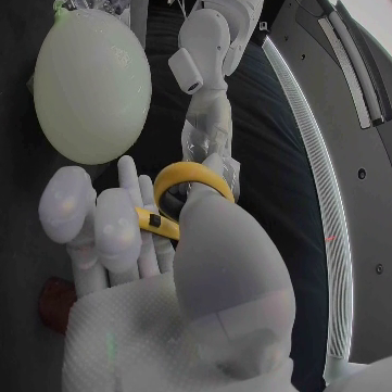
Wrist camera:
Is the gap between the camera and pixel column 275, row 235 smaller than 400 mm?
Nope
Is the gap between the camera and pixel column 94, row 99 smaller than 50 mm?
Nope
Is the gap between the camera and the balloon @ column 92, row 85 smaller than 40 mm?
Nope
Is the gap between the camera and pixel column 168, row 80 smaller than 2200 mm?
Yep
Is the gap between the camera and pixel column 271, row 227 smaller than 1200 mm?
Yep
